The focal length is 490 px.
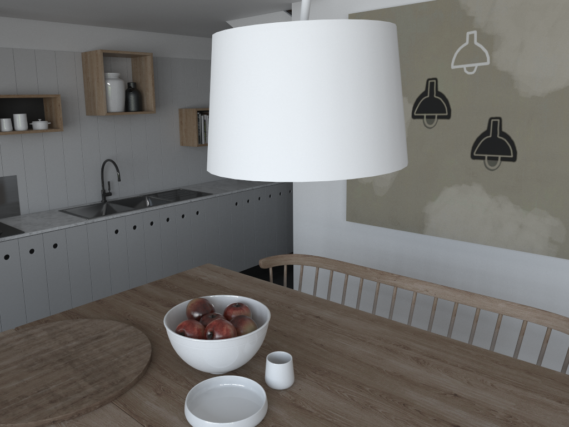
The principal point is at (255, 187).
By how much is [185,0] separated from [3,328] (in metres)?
2.31

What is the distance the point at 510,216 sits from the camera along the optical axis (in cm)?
237

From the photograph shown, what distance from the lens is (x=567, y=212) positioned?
220 centimetres

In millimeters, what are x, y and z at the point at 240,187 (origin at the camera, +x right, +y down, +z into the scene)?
(-142, 4, 4564)

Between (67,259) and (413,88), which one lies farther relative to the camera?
(67,259)

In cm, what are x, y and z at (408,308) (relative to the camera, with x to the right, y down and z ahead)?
(90, 71, 288)

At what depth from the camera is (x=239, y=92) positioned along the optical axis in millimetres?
941

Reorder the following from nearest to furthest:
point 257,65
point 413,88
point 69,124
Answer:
point 257,65 → point 413,88 → point 69,124

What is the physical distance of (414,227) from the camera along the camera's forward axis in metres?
2.72

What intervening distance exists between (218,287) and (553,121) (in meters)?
1.65

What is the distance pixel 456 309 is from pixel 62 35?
331 centimetres

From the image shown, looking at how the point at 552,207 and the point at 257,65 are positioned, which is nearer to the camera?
the point at 257,65

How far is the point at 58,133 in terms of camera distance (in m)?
3.76

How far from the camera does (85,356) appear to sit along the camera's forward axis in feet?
5.00

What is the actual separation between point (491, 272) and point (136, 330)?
1823mm

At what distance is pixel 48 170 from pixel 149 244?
945mm

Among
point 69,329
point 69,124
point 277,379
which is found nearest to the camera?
point 277,379

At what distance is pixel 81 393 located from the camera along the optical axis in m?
1.33

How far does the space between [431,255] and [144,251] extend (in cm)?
210

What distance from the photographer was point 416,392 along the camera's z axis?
4.36 feet

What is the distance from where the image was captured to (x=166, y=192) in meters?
4.42

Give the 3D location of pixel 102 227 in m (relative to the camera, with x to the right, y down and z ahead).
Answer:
(-1.09, 0.29, 3.48)
